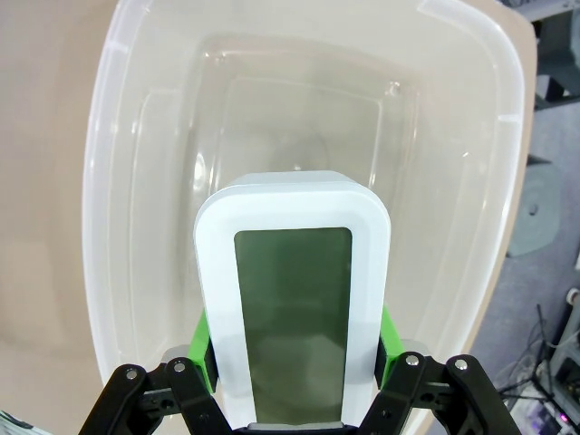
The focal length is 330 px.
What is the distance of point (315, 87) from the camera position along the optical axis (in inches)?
8.89

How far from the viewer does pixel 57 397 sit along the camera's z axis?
301 mm

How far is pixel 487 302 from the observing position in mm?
286

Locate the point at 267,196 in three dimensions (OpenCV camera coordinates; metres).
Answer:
(-0.007, -0.008, 0.097)

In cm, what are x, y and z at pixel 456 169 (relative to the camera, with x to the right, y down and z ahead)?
(10.0, -3.3, 18.0)

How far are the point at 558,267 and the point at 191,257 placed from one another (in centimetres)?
187.8

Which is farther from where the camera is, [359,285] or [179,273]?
[179,273]

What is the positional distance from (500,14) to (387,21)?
176 mm

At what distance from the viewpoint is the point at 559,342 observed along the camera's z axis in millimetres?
1371

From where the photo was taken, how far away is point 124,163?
0.509ft

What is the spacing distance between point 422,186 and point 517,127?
96 millimetres

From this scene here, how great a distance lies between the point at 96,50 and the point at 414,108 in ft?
0.837

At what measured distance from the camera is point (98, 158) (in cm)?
13.5

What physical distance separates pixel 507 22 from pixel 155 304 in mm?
409

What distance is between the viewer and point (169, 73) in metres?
0.183

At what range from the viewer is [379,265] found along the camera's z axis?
10.3 cm

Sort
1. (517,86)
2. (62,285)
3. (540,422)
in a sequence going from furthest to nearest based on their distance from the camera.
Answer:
(540,422)
(62,285)
(517,86)

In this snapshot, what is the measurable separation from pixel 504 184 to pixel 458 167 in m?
0.036

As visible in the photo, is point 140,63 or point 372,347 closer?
point 372,347

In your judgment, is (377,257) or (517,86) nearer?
(377,257)

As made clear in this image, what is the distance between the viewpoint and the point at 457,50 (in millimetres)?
145

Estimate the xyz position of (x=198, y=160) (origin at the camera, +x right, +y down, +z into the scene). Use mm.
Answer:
(-68, -47, 236)

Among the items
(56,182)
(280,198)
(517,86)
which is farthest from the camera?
(56,182)
